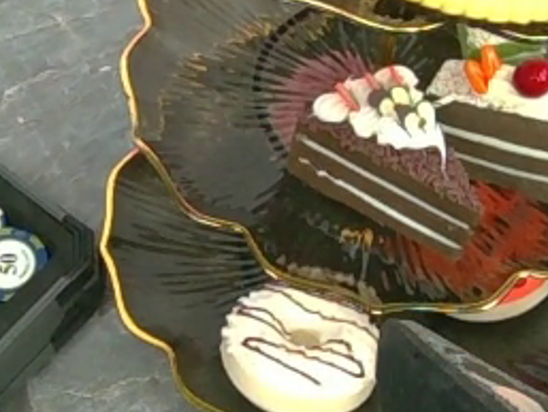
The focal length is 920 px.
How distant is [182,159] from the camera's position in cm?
33.3

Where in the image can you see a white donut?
[299,351]

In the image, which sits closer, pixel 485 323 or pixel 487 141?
pixel 487 141

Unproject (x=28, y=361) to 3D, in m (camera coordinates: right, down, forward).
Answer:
(-0.116, 0.074, 0.423)

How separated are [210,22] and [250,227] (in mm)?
97

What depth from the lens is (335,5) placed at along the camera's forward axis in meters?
0.222

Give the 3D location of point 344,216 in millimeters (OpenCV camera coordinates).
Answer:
(25, 4, 354)

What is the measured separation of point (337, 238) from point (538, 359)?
0.128 meters

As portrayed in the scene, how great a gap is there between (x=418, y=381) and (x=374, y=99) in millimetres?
209

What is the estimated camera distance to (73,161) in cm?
51.4

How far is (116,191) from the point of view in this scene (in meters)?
0.459

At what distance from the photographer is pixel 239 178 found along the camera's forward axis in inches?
13.47

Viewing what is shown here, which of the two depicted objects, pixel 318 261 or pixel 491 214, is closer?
pixel 318 261

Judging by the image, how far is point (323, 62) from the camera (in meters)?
0.377

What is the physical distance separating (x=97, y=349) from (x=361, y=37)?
202 mm

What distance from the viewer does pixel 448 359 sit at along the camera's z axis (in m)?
0.125

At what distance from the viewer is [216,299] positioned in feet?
1.443
